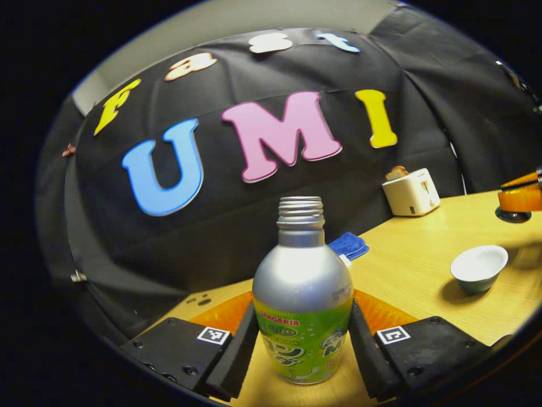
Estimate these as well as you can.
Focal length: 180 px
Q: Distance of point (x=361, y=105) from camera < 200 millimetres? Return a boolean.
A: False
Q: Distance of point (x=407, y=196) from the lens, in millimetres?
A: Point (x=407, y=196) sits about 491 millimetres away.
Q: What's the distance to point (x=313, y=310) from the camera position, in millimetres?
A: Somewhere near 73 millimetres.
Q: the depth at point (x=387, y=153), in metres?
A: I'd say 0.578 metres.
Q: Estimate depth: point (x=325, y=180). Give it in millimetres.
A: 558 millimetres or so.
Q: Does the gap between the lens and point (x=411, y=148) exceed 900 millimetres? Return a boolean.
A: False
